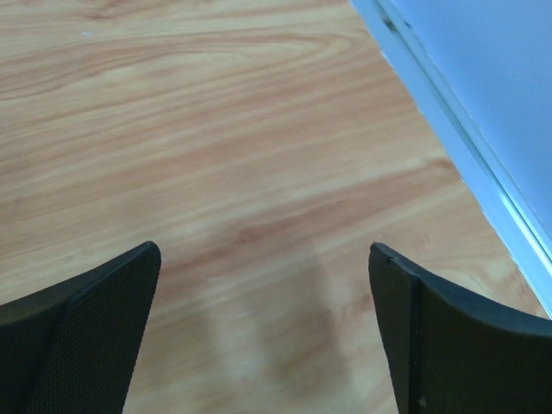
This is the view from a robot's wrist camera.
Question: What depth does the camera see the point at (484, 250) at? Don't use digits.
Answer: Twenty-two centimetres.

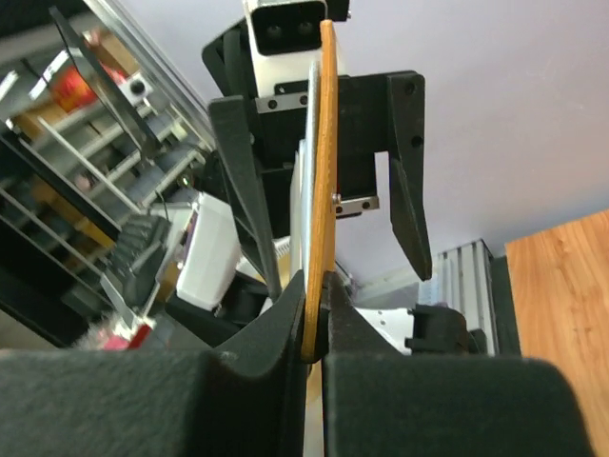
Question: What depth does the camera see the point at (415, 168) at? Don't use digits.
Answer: Twenty-four centimetres.

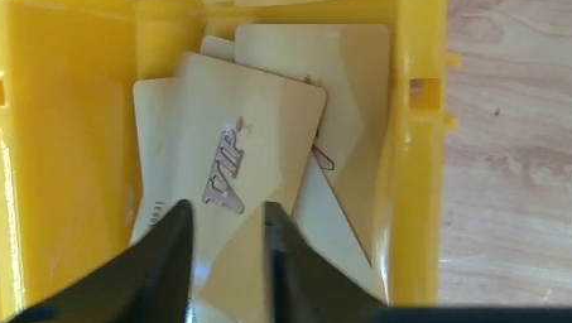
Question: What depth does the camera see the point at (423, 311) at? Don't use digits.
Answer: Four centimetres.

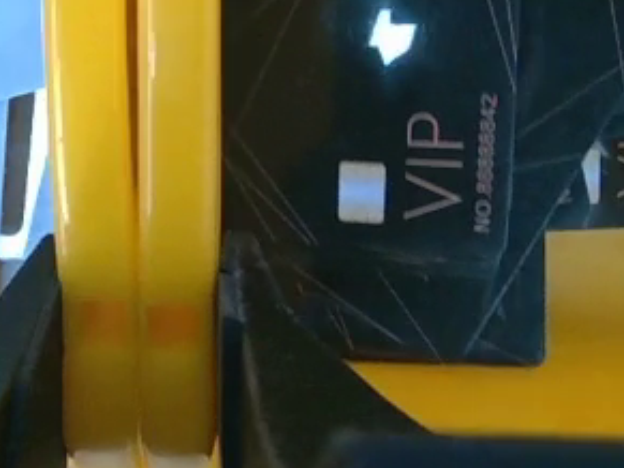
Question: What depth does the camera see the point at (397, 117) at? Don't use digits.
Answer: Seventeen centimetres.

